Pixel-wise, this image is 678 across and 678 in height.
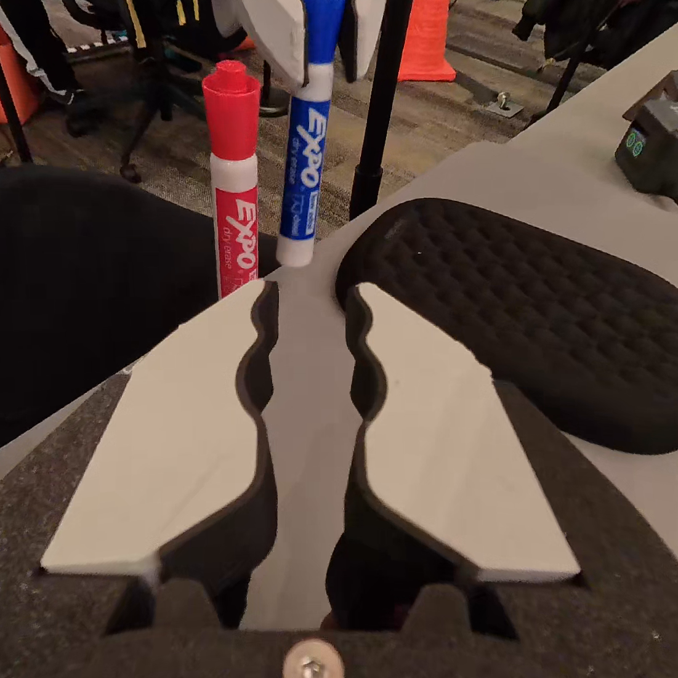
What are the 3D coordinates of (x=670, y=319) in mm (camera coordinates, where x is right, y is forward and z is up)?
(163, 258, 10)

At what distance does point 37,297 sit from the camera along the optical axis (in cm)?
28.5

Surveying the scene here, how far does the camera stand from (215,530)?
0.07 m

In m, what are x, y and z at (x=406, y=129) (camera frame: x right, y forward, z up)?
(0.266, 2.061, 0.871)

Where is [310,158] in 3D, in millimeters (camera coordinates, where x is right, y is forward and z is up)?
(-14, 211, 77)

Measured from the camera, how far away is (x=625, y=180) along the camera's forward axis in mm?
497

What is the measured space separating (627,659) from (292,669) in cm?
3.7

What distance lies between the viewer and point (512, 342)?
0.23 m

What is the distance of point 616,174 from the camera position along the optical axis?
50.4cm

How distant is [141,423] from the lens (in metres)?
0.08

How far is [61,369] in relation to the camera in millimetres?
274

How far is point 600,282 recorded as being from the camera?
0.886ft

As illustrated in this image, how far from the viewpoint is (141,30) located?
1264 millimetres
